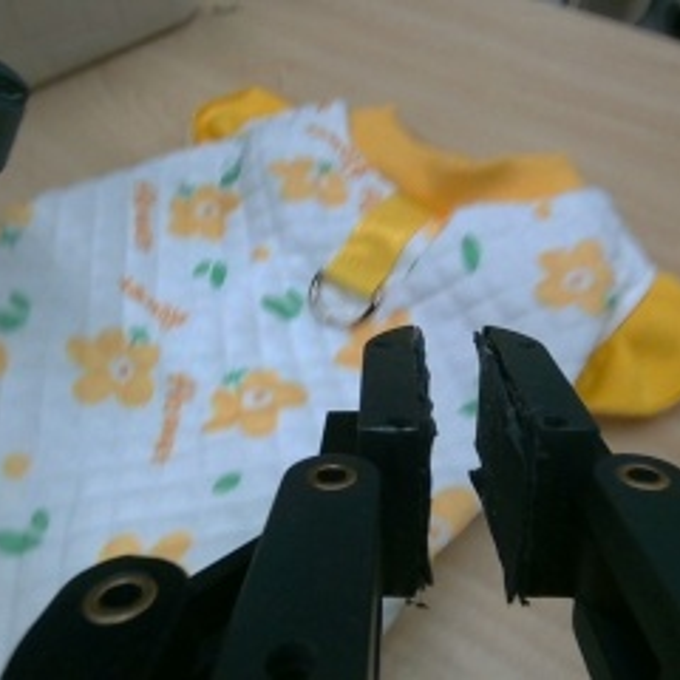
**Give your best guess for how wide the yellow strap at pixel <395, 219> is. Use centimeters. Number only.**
2

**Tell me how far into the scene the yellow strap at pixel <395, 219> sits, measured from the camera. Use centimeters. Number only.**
22

